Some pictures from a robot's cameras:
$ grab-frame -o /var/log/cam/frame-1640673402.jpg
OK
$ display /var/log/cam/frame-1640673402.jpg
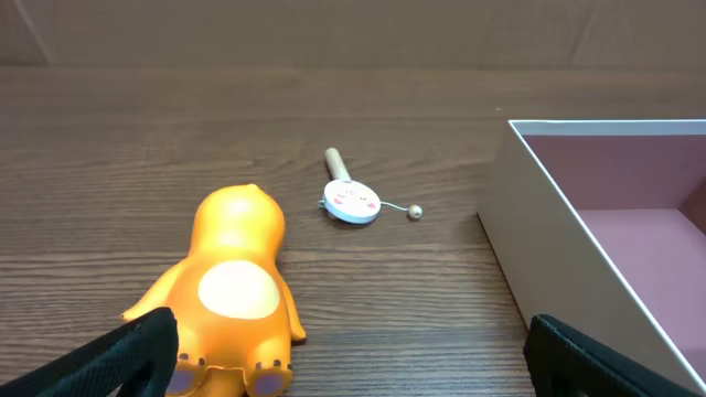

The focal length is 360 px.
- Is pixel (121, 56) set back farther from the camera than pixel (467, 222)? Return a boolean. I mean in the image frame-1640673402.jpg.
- True
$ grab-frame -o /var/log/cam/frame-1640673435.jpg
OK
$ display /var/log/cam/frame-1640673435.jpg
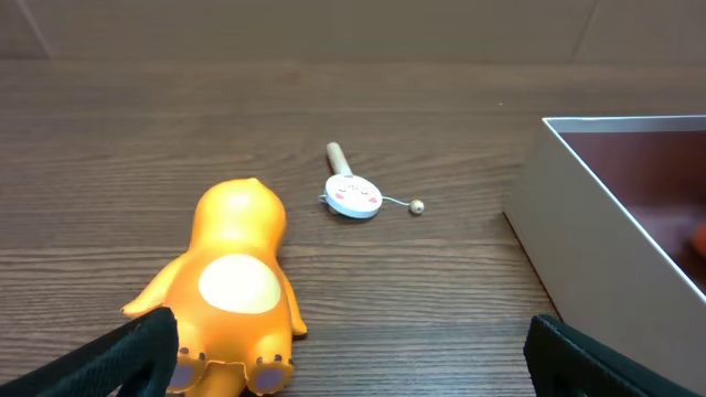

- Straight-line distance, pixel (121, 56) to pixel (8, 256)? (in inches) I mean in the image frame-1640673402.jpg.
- distance from pixel (121, 56) to pixel (8, 256) is roughly 14.9 inches
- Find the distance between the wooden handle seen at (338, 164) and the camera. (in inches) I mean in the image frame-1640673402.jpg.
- The distance between the lens and the wooden handle seen at (338, 164) is 13.5 inches.
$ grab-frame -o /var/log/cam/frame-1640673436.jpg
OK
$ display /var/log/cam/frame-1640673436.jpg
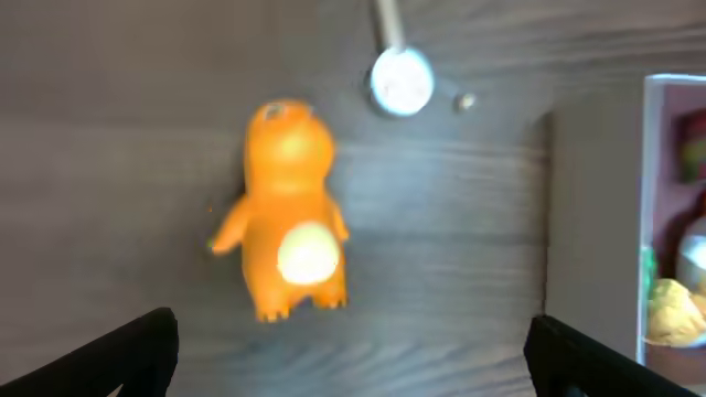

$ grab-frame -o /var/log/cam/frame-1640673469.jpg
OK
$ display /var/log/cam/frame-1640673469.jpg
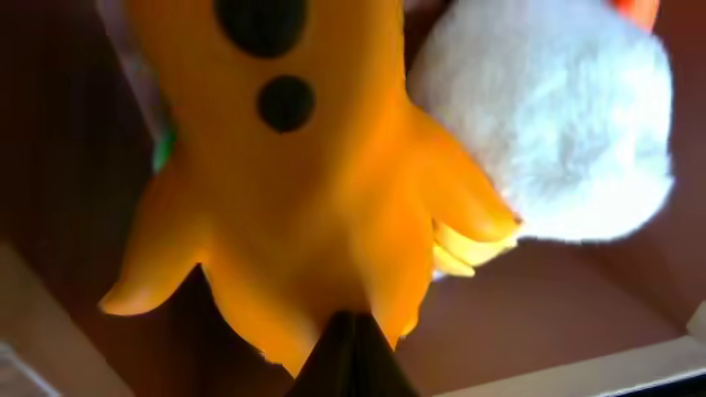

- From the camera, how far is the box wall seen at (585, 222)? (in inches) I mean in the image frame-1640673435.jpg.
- The depth of the box wall seen at (585, 222) is 8.2 inches.
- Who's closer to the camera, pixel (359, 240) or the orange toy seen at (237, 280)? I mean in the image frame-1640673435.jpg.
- Of the two, pixel (359, 240) and the orange toy seen at (237, 280), the one nearest the camera is the orange toy seen at (237, 280).
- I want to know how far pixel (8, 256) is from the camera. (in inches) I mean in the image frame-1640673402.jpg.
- The estimated depth of pixel (8, 256) from the camera is 10.6 inches.
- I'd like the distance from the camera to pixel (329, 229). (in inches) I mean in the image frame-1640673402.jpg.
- The camera sees pixel (329, 229) at a depth of 11.7 inches.
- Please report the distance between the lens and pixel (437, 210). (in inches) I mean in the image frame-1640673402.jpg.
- Along the camera's viewing axis, pixel (437, 210) is 12.5 inches out.
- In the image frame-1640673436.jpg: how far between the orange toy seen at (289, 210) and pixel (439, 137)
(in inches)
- The straight-line distance between the orange toy seen at (289, 210) and pixel (439, 137) is 5.5 inches.
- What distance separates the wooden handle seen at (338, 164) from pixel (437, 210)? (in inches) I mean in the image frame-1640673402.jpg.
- Going straight from the wooden handle seen at (338, 164) to pixel (437, 210) covers 4.0 inches.
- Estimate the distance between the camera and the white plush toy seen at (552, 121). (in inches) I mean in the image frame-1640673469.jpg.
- Seen from the camera, the white plush toy seen at (552, 121) lies at a depth of 3.7 inches.
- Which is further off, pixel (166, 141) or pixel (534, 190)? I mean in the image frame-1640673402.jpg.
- Of pixel (166, 141) and pixel (534, 190), the one sitting further away is pixel (166, 141).
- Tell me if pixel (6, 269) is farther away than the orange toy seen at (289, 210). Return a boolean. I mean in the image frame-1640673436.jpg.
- True
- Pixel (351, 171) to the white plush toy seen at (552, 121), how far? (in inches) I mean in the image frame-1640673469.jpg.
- The direct distance between pixel (351, 171) and the white plush toy seen at (552, 121) works out to 2.2 inches.
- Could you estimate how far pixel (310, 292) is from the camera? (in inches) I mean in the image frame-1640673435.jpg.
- The picture puts pixel (310, 292) at a depth of 9.7 inches.
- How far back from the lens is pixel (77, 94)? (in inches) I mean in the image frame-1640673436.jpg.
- In camera coordinates, pixel (77, 94) has a depth of 10.4 inches.
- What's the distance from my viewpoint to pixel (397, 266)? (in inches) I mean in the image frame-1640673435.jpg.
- The depth of pixel (397, 266) is 10.5 inches.
